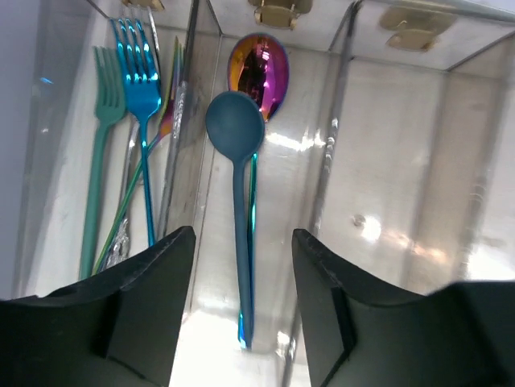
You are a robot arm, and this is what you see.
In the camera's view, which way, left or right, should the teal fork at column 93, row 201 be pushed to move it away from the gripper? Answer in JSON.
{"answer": "left"}
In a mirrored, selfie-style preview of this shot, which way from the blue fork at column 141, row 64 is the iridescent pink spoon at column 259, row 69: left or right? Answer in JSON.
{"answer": "left"}
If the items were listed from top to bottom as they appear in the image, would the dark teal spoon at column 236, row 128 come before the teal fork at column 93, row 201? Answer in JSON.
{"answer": "yes"}
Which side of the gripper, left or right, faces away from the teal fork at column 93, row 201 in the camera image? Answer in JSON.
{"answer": "right"}
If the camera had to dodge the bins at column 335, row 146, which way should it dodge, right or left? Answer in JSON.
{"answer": "left"}
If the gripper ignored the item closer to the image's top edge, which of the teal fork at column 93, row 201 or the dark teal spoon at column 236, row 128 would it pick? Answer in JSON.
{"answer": "the teal fork"}
